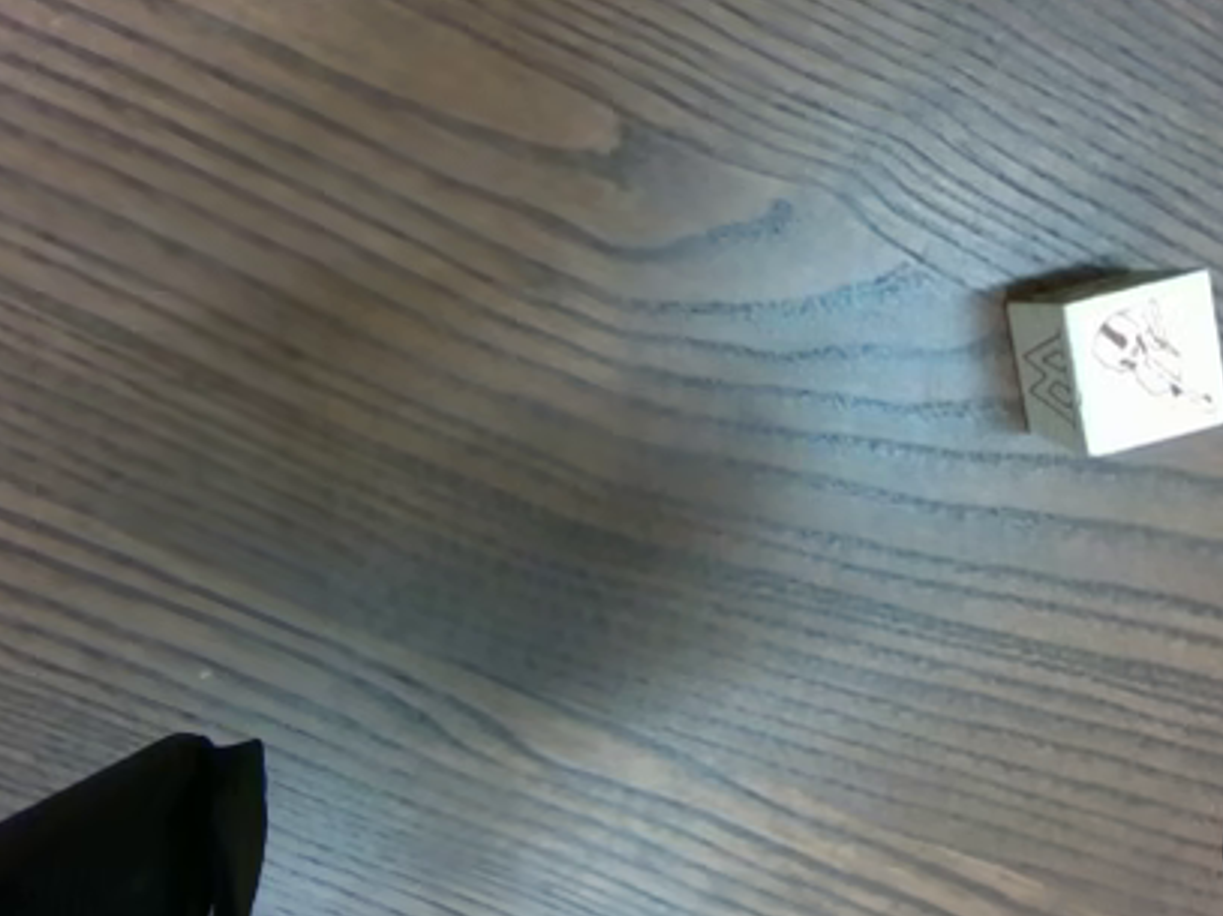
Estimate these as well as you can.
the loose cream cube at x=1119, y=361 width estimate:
3.9 centimetres
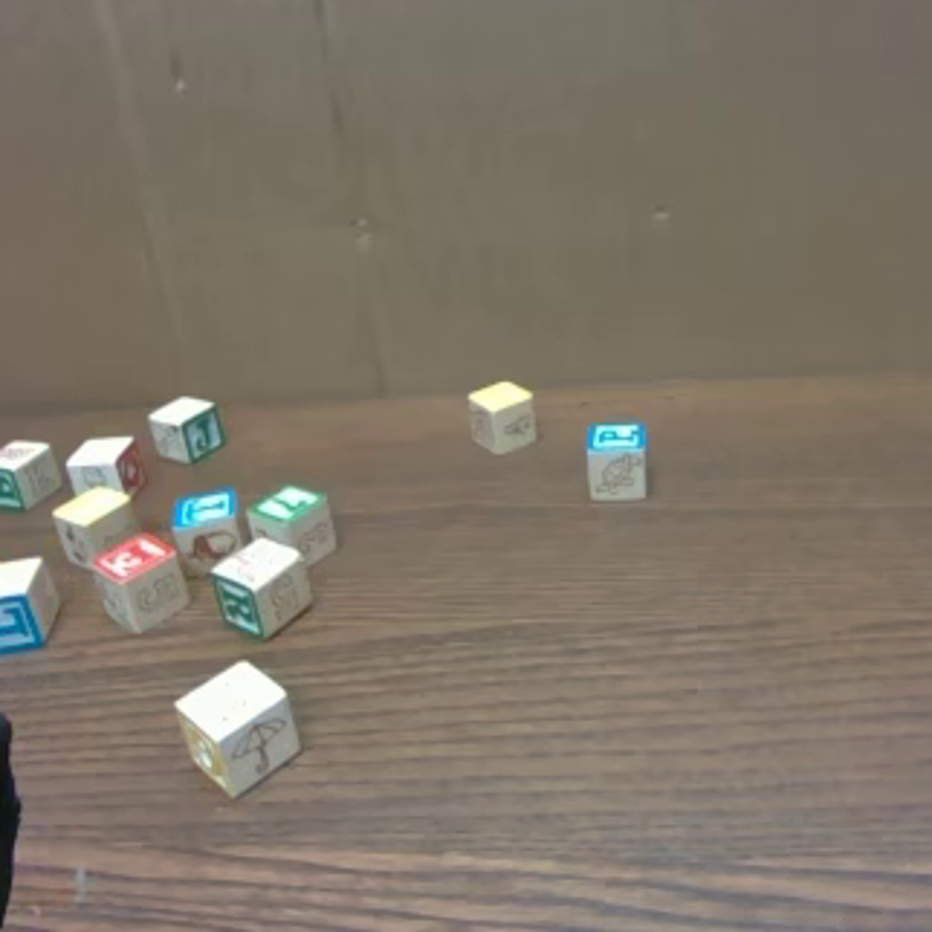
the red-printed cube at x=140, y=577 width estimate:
3.9 centimetres
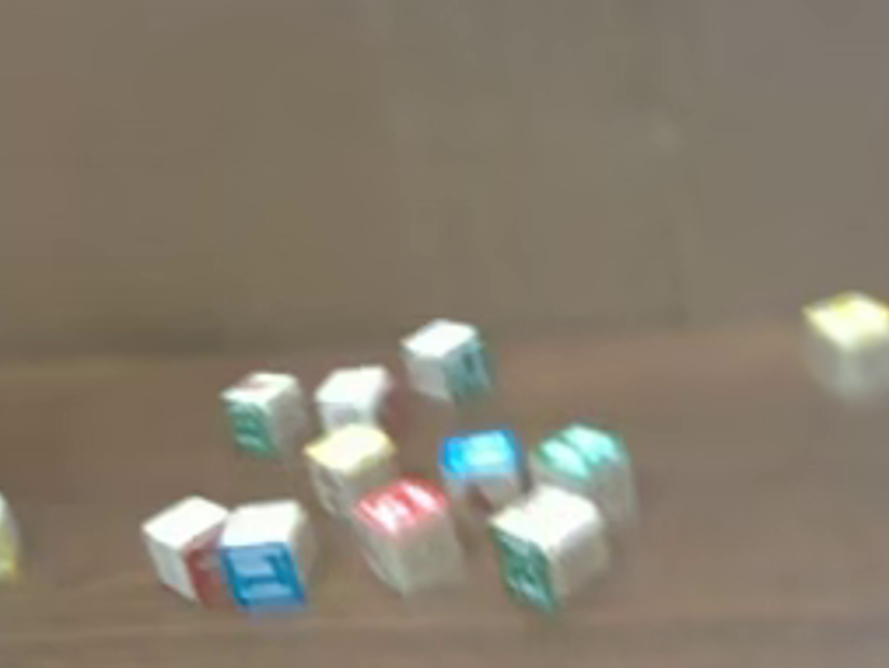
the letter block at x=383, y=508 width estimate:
3.8 centimetres
